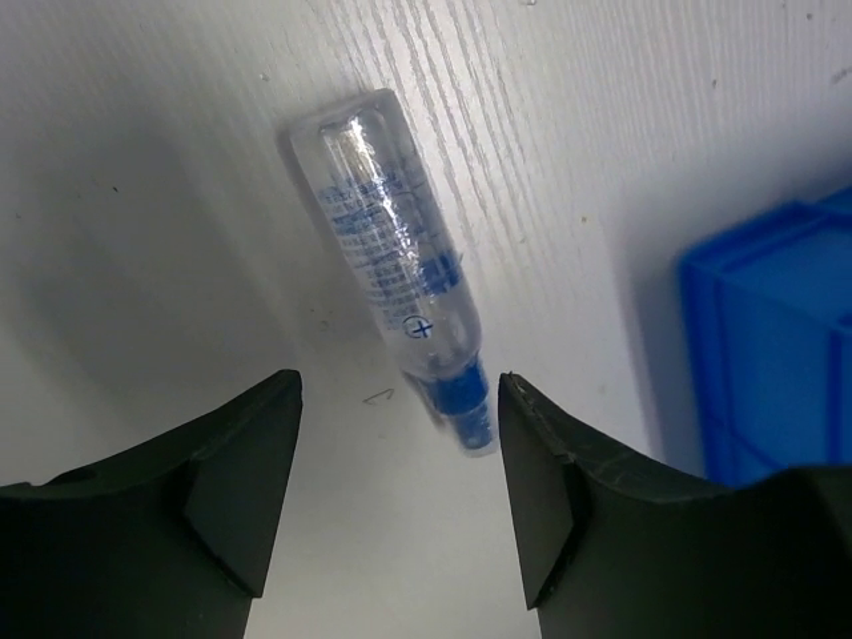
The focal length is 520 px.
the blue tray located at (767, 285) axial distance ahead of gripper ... 0.039 metres
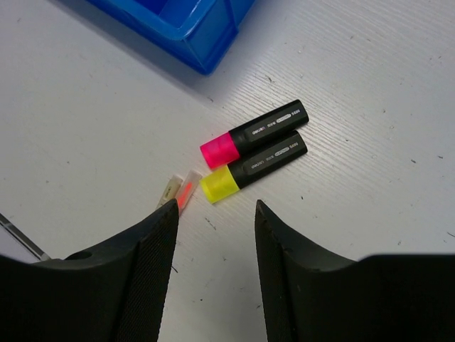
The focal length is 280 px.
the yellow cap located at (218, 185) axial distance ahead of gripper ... 0.076 metres
